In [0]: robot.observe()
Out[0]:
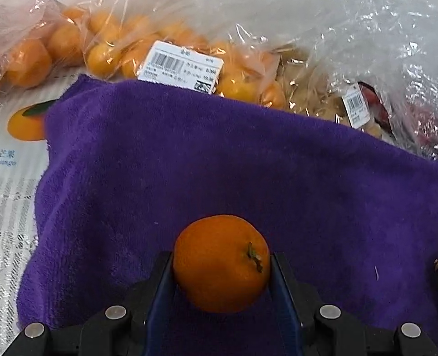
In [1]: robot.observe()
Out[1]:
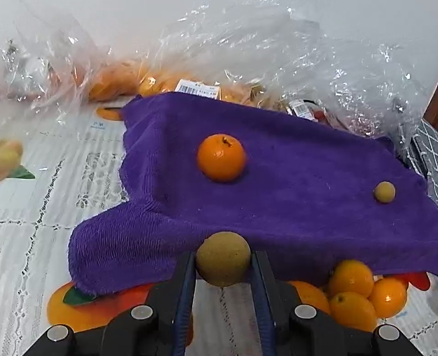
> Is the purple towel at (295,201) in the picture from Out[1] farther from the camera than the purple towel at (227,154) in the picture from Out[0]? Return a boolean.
true
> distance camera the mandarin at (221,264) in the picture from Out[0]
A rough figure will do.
0.10m
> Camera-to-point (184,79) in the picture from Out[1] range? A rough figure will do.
0.37m
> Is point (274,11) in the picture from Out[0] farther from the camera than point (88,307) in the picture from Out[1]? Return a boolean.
true
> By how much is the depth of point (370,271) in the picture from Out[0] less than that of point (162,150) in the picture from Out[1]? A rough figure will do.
0.06m
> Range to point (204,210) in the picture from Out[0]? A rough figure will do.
0.16m
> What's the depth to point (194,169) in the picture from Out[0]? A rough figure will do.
0.17m
